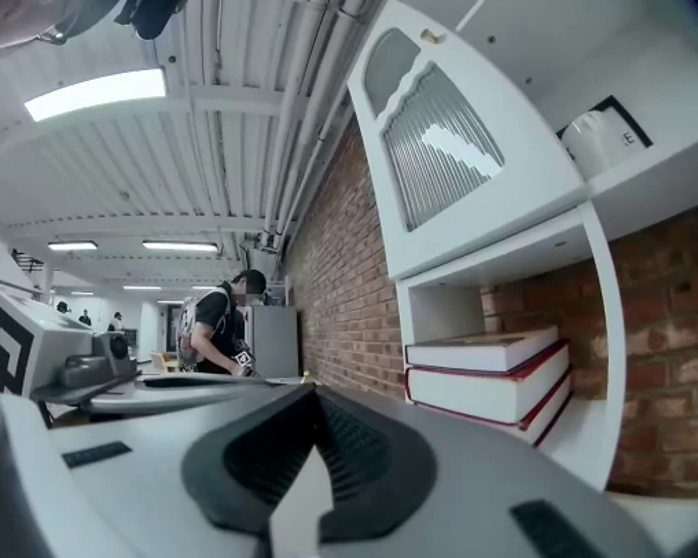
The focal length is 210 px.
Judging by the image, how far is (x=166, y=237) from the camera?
2.422m

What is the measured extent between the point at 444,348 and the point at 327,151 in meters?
1.736

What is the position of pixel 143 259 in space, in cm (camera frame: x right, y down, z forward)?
(-365.3, -40.2, 267.1)

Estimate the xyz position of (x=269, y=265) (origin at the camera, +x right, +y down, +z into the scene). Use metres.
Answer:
(-1.426, -0.245, 3.578)

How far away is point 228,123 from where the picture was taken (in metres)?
1.335

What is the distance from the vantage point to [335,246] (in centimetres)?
145.2

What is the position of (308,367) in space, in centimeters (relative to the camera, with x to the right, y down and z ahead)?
(-41.6, 94.3, 205.9)

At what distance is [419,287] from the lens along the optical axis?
35.0cm

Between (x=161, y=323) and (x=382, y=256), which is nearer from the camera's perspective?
(x=382, y=256)

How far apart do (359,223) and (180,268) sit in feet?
11.502

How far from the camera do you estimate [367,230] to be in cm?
106.6

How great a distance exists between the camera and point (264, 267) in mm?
3539

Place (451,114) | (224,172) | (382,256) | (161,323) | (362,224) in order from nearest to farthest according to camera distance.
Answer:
(451,114) < (382,256) < (362,224) < (224,172) < (161,323)

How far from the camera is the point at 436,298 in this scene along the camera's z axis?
36.6 cm

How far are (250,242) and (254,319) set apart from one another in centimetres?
170.1

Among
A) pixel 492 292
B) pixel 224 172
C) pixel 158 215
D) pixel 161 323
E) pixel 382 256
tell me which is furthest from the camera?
pixel 161 323

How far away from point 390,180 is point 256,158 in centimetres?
199.8

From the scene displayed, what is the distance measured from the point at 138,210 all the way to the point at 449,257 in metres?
3.538

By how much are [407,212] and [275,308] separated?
211.4 centimetres

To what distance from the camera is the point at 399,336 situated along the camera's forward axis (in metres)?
0.814

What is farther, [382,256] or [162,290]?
[162,290]

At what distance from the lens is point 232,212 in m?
2.529

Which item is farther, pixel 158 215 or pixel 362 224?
pixel 158 215
